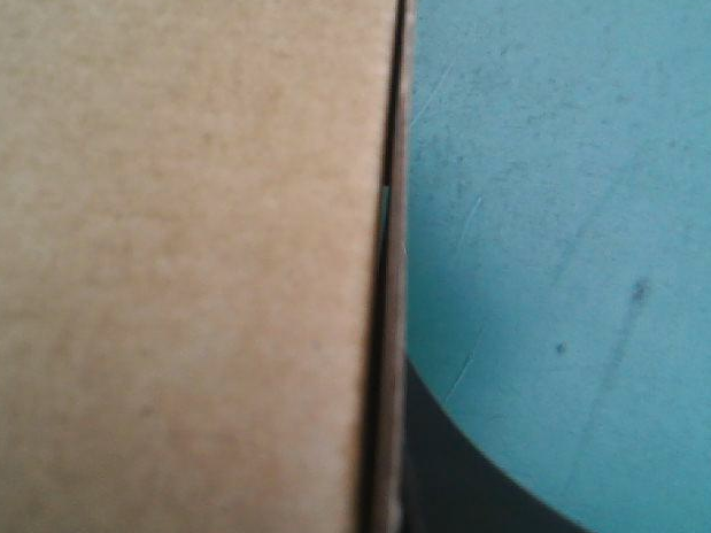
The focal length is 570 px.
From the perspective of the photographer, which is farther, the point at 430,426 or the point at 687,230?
the point at 687,230

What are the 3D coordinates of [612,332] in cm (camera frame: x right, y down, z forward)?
(10.2, 2.6, 22.8)

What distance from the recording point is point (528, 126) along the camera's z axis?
0.23 meters

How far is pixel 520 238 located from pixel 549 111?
52mm

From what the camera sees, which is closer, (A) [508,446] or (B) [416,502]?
(B) [416,502]

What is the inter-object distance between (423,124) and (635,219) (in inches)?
3.62

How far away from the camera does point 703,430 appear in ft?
0.74

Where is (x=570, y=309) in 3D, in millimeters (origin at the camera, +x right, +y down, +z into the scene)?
(86, 17, 230)

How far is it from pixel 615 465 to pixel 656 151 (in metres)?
0.12

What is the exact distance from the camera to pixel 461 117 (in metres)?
0.23

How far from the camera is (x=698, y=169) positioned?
221mm

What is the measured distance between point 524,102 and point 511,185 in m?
0.03

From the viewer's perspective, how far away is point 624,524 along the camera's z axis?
232 millimetres

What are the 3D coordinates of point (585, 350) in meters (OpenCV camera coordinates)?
(0.092, 0.034, 0.230)

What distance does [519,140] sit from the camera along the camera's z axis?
0.751 ft

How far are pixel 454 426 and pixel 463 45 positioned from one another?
18.5 cm

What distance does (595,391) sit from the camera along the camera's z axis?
0.23m

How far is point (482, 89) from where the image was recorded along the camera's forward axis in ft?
0.75

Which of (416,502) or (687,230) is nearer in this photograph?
(416,502)

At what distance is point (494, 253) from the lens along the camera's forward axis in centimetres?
23.2

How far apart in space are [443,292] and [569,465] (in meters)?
0.08
